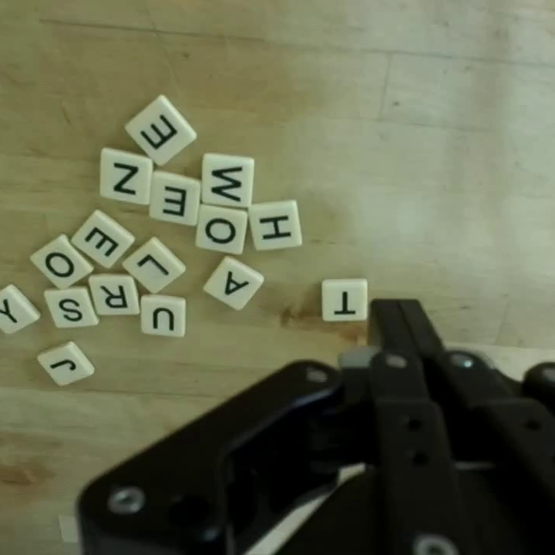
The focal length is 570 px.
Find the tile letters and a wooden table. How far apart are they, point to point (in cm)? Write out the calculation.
Tile letters: pixel (234, 284), depth: about 23.3 cm
Wooden table: pixel (526, 193), depth: about 21.2 cm
Offset in the image plane: about 11.6 cm
Depth offset = 23.3 - 21.2 = 2.1 cm
Straight-line distance = sqrt(offset in the image plane^2 + depth offset^2) = sqrt(11.6^2 + 2.1^2) = 11.8 cm
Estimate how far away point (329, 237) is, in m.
0.224
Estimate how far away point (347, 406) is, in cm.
12.1
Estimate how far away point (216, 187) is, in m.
0.209
